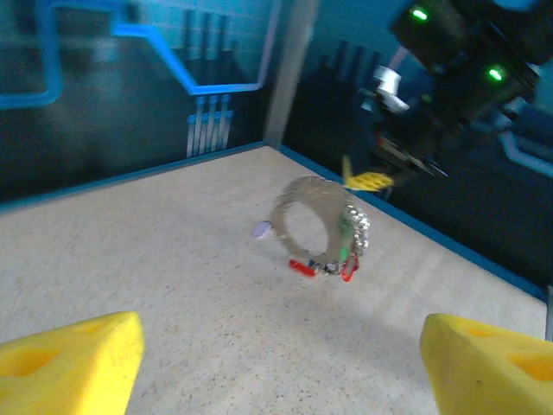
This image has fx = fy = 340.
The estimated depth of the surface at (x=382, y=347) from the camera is 44.8 cm.
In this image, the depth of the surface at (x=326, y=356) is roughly 41.9 cm.
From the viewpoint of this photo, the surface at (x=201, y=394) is 34.7 cm away.
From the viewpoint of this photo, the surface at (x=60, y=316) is 38.2 cm away.
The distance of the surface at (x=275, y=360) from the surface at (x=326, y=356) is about 6.7 cm.
